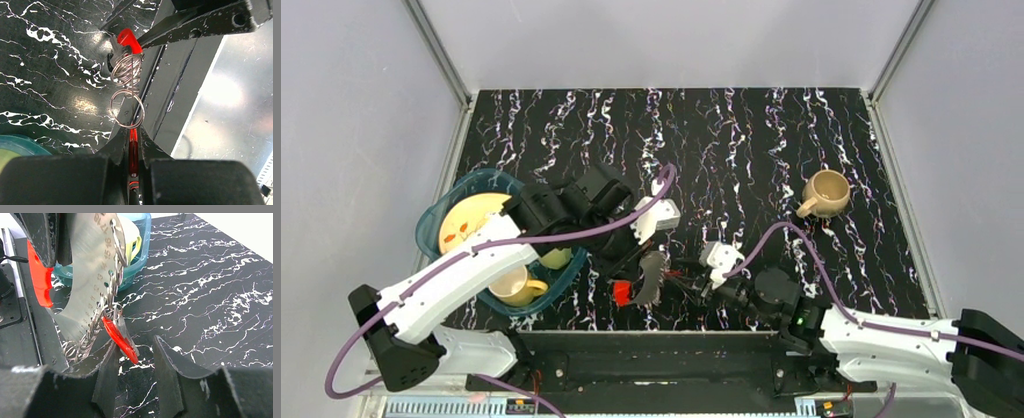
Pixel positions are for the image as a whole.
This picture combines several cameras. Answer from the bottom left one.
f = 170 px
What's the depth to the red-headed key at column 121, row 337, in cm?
Roughly 13.2 centimetres from the viewpoint.
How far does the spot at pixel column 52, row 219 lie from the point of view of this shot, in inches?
Close to 3.8 inches.
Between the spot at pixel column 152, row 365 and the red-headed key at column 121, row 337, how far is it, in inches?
That's roughly 7.5 inches.
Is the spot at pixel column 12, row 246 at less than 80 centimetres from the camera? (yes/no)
yes
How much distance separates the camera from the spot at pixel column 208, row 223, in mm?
About 721 millimetres.
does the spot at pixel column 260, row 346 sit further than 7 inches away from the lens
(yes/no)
yes
